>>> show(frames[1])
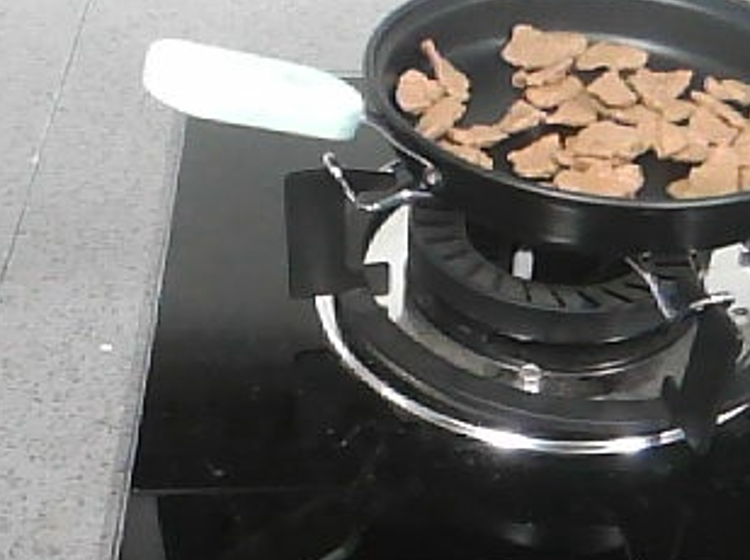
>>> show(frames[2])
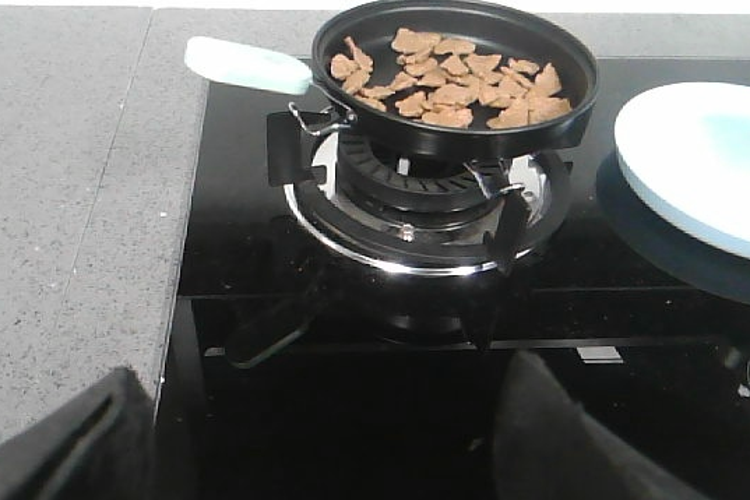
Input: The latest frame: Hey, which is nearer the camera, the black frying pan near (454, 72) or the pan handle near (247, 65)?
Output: the pan handle
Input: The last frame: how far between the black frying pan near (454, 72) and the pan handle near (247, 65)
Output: 5.6 in
